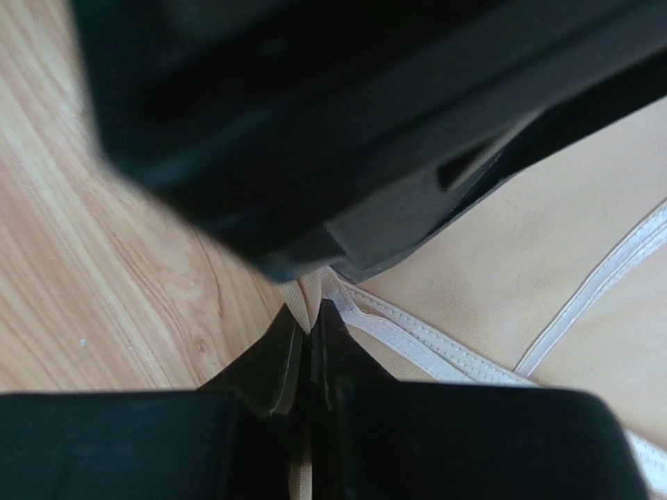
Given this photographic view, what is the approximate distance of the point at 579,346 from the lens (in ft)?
0.601

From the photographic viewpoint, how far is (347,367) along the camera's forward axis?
0.083 meters

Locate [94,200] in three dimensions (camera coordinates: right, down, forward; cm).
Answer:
(-8.0, -1.7, 14.4)

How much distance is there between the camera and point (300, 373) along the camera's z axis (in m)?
0.093

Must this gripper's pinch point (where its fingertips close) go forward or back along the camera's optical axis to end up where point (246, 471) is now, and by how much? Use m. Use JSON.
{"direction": "back", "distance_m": 0.099}

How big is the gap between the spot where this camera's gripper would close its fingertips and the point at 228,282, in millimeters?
29

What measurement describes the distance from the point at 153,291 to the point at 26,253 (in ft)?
0.142

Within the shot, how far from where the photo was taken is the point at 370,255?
0.270ft

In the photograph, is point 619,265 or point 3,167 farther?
point 619,265

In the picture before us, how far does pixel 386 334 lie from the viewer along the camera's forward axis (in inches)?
6.63

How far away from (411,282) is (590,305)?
0.073 meters

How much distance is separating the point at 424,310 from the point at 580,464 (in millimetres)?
140

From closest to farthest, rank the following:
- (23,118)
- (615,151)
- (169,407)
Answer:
(169,407) < (23,118) < (615,151)

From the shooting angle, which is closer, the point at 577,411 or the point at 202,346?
the point at 577,411

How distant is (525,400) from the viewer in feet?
0.111

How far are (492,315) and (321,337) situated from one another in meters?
0.099

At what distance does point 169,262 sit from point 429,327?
0.320ft

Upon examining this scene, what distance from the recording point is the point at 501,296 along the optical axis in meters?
0.173

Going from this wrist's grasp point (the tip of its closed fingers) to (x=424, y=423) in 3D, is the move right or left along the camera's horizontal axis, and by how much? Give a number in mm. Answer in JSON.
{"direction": "right", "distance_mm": 16}

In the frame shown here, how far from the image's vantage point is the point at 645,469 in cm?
19.8

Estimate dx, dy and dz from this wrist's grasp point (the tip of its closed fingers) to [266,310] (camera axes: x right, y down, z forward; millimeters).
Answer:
(-14, 5, 13)

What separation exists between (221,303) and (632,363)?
166mm

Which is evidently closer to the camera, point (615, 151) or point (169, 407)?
point (169, 407)

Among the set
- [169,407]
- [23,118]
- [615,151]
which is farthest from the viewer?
[615,151]

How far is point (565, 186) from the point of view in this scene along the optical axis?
0.554ft

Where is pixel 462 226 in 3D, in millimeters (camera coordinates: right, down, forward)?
(47, -8, 166)

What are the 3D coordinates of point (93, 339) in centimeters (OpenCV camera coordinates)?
(-8.5, 3.2, 15.4)
